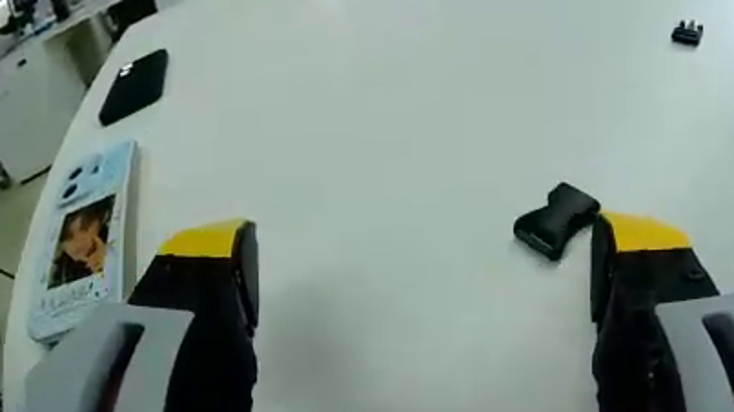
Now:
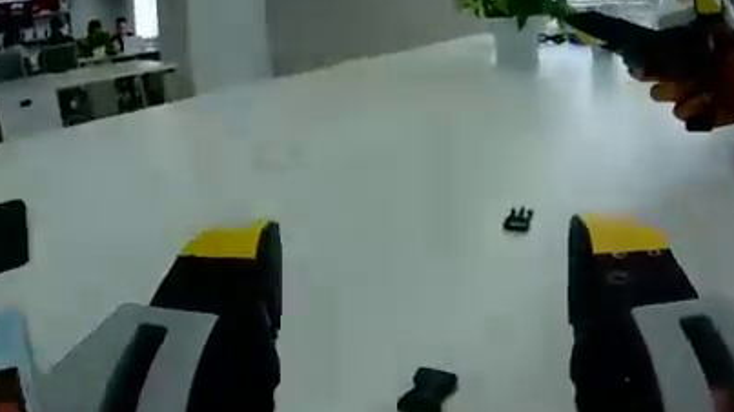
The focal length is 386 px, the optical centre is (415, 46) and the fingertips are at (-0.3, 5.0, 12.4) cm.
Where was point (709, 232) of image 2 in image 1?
out of view
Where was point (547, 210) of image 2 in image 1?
[715, 35]
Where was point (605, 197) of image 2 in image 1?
out of view
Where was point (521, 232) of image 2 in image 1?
[690, 46]
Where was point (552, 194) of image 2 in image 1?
[721, 21]
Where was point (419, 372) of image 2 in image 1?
[558, 188]
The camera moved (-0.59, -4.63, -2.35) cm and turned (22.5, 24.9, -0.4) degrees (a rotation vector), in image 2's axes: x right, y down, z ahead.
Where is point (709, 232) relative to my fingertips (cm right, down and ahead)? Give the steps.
Same point in image 1: out of view, so can't triangulate
Depth ≈ 20.0 cm
Right of the camera ≈ 21.9 cm
Down from the camera ≈ 13.8 cm
Offset = (right, down, depth) − fingertips = (21.9, 13.8, 20.0) − (-0.3, 5.0, 12.4) = (22.2, 8.8, 7.6) cm
Between the fingers? no
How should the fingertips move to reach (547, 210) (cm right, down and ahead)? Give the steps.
Same point in image 1: (715, 35)
Lens distortion: too large to triangulate
Depth ≈ 29.0 cm
Right of the camera ≈ 11.0 cm
Down from the camera ≈ 13.7 cm
Offset = (right, down, depth) − fingertips = (11.0, 13.7, 29.0) − (-0.3, 5.0, 12.4) = (11.3, 8.7, 16.6) cm
Between the fingers? no
